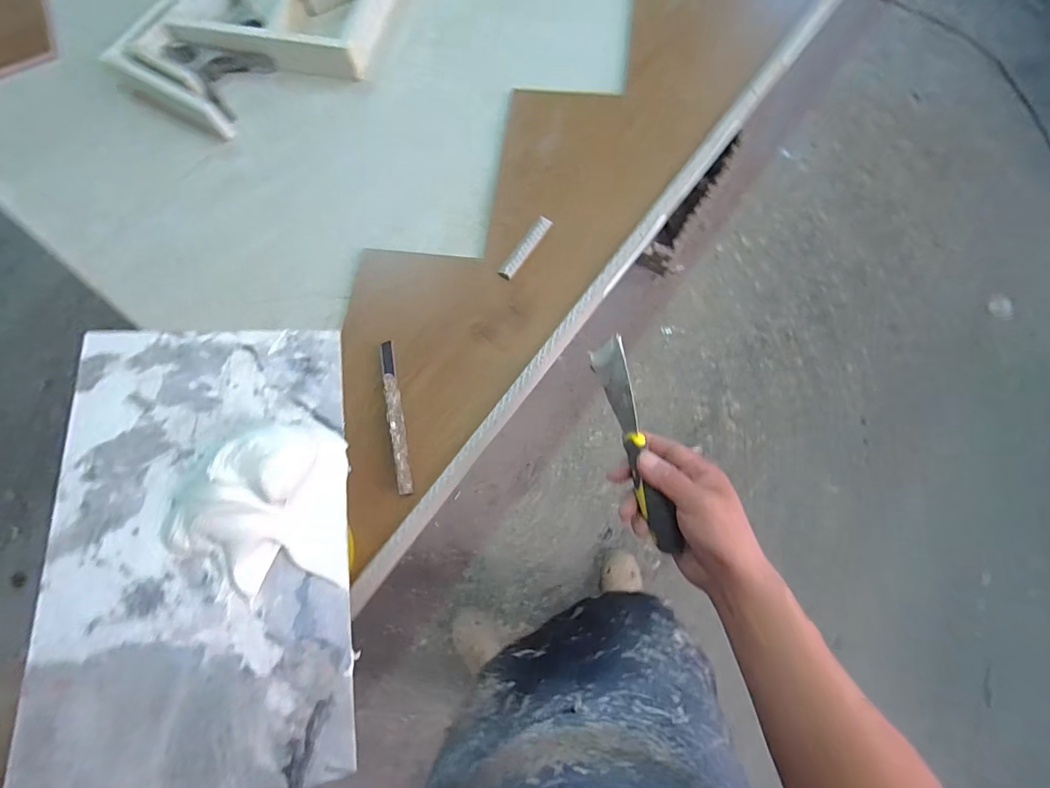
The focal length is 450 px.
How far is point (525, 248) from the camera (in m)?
0.57
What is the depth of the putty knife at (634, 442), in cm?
40.9
